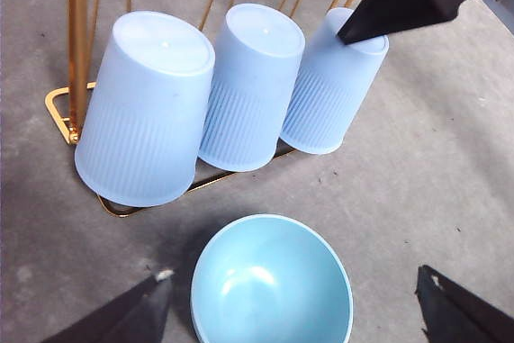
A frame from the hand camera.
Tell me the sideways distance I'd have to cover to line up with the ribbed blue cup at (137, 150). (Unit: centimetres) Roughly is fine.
Left by 10 cm

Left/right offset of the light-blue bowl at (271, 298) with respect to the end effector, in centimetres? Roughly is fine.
Left by 2 cm

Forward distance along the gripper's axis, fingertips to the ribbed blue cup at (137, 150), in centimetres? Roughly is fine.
14 cm

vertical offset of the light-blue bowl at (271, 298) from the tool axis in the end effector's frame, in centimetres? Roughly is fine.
Down by 13 cm

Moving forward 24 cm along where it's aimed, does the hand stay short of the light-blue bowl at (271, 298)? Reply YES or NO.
NO

